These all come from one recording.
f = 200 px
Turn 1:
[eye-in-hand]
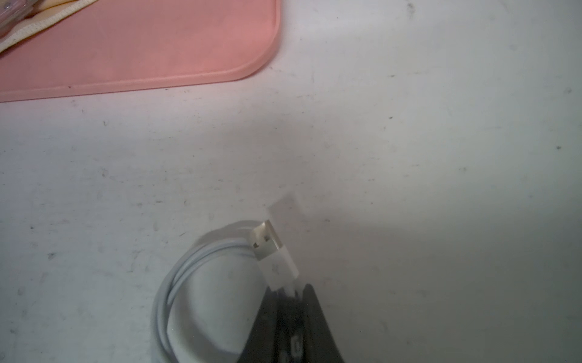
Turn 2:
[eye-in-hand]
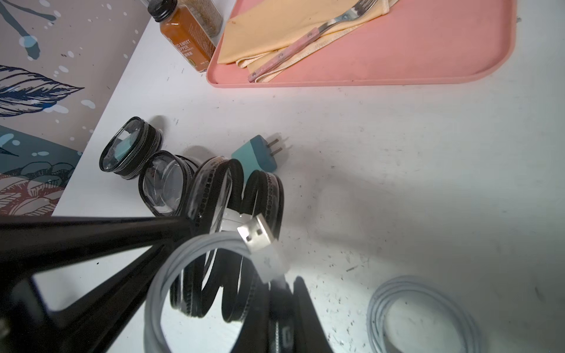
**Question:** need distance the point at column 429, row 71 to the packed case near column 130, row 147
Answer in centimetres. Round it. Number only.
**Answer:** 42

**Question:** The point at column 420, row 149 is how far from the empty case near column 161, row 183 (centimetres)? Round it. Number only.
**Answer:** 30

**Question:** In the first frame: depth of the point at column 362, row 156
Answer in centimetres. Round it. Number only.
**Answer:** 11

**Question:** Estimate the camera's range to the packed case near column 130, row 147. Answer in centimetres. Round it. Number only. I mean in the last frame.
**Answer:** 32

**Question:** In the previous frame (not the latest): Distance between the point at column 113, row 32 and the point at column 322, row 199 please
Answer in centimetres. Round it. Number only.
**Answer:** 19

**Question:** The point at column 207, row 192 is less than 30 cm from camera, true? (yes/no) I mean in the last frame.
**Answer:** Yes.

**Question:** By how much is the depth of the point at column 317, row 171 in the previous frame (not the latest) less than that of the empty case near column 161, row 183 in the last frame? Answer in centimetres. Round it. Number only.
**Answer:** 15

